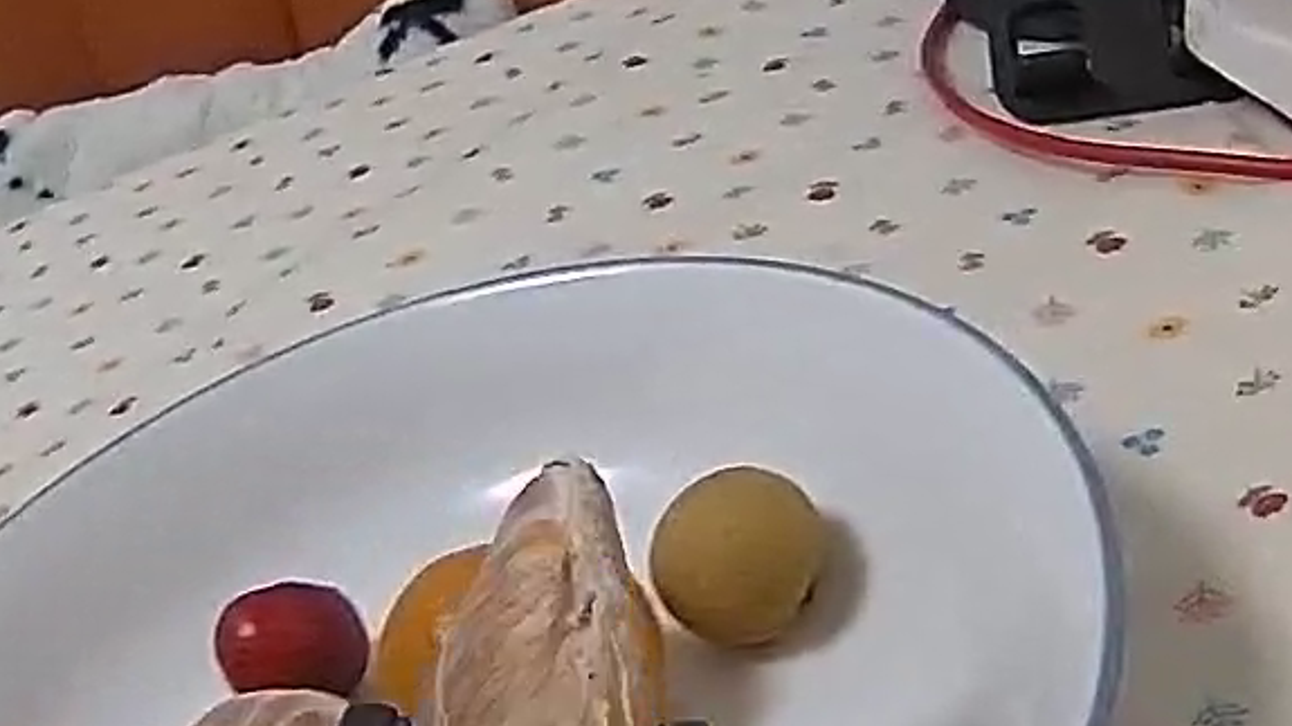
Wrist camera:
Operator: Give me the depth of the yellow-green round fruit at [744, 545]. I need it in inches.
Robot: roughly 9.5 inches
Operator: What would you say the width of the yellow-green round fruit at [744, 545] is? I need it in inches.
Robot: roughly 1.0 inches
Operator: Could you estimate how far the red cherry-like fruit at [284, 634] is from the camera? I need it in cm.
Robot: roughly 26.3 centimetres
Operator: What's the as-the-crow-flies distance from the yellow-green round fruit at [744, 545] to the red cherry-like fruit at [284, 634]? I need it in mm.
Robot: roughly 75 millimetres
